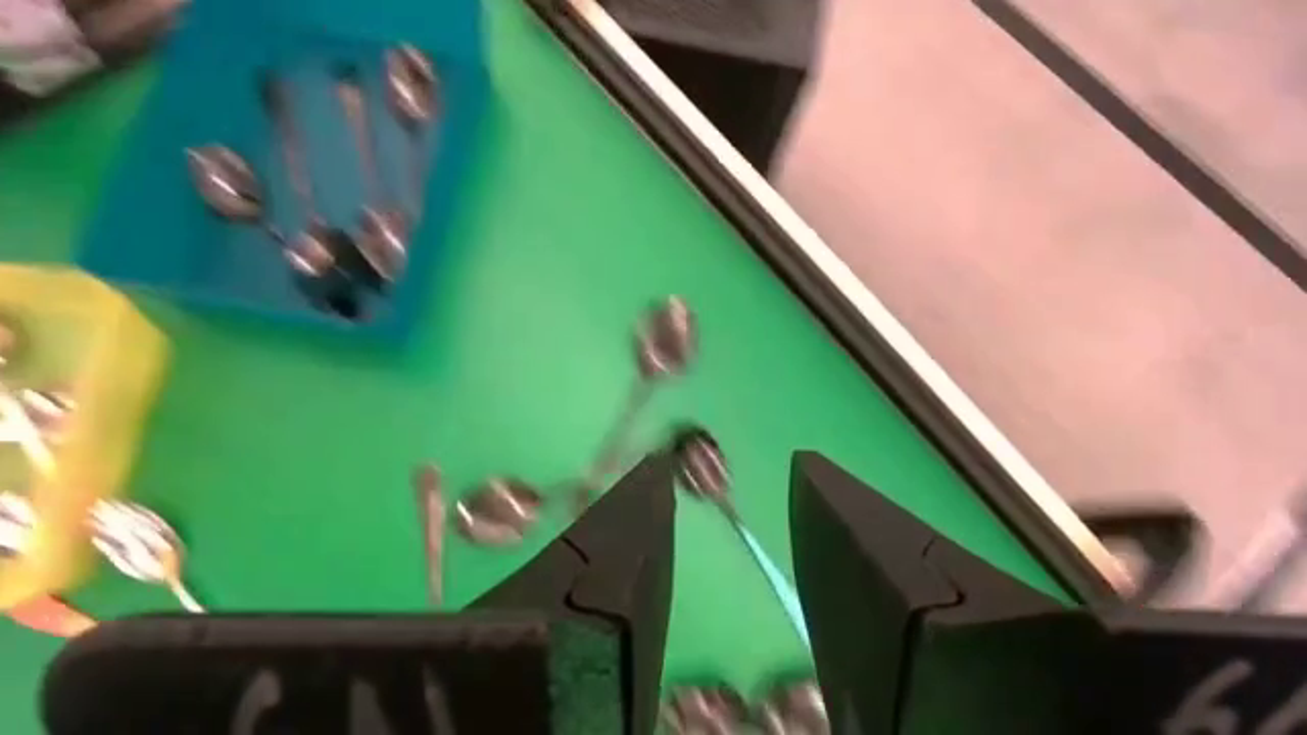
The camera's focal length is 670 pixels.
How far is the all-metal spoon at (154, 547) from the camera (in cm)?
37.7
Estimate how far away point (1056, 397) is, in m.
1.317
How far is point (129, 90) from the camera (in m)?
0.491
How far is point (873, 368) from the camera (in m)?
0.472
